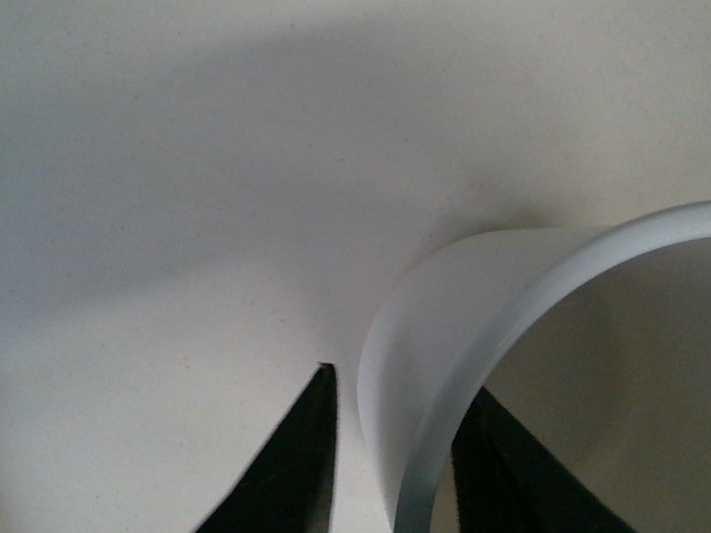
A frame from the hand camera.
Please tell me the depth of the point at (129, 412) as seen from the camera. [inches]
5.5 inches
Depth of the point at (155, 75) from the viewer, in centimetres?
13.9 centimetres
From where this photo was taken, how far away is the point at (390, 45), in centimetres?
14.5 centimetres
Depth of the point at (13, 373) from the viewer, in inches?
5.4 inches
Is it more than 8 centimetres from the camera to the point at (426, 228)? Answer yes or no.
yes
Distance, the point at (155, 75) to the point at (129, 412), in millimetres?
90 millimetres
